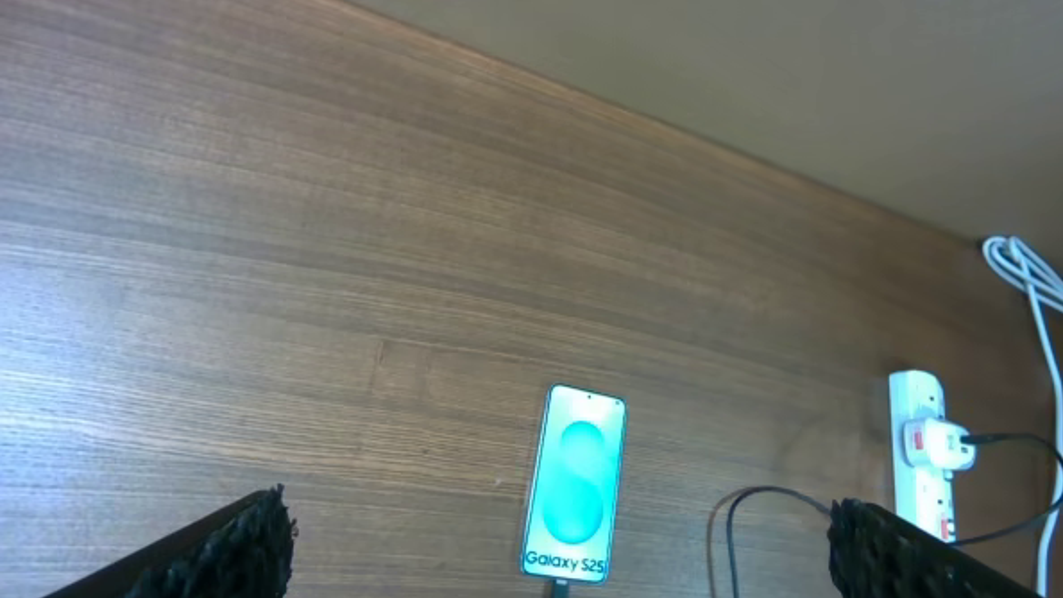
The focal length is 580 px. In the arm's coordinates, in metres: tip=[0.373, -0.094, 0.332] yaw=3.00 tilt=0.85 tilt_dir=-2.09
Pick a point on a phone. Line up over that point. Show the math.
Phone: pixel (575, 491)
Going straight down, the gripper lands at: (378, 511)
Gap right in the picture ≈ 0.147 m
Gap up in the picture ≈ 0.017 m
Picture right, in the arm's axes = (cos(yaw), sin(yaw)) = (cos(3.00), sin(3.00)) = (-0.990, 0.141)
Picture up, in the arm's axes = (-sin(yaw), cos(yaw)) = (-0.141, -0.990)
Move = gap right × picture right + gap up × picture up = 0.147 × (-0.990, 0.141) + 0.017 × (-0.141, -0.990) = (-0.148, 0.004) m
New position = tip + move = (0.373, -0.094) + (-0.148, 0.004) = (0.225, -0.090) m
Length of the move = √((-0.148)² + 0.004²) = 0.148 m
Lined up to begin with (within 0.02 m)? 0.148 ≥ 0.02, so no
